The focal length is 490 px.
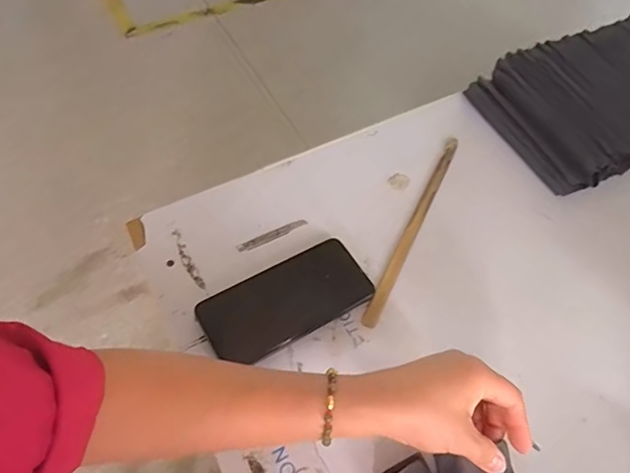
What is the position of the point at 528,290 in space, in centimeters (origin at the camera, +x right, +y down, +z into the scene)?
(21.6, 5.4, 49.3)

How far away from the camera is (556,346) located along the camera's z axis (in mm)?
468

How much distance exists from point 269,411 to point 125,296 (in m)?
1.101

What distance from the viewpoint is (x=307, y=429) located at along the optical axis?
0.335m

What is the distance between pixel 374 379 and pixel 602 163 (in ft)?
1.242

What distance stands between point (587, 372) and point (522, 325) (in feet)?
0.225

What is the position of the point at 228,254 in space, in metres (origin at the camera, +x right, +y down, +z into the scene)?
(-0.092, 0.019, 0.518)

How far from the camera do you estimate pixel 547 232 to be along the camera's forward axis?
0.526 meters

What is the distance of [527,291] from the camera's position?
0.492 metres

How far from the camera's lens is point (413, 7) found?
2.308 metres

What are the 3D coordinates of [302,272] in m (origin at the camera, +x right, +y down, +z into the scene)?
(-0.013, 0.036, 0.490)

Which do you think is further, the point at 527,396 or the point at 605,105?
the point at 605,105

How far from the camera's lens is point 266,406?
33.4 cm

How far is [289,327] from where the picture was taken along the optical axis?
18.17 inches

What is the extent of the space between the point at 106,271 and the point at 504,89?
1.146 m

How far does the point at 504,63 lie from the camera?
2.013 feet

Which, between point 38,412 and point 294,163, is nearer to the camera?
point 38,412

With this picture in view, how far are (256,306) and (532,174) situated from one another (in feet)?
1.181

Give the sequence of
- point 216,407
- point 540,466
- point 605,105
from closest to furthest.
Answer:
1. point 216,407
2. point 540,466
3. point 605,105

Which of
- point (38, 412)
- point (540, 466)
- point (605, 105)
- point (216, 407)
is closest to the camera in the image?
point (38, 412)

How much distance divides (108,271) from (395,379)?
3.898ft

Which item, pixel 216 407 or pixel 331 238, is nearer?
pixel 216 407

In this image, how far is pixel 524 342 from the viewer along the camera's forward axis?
46.9 centimetres
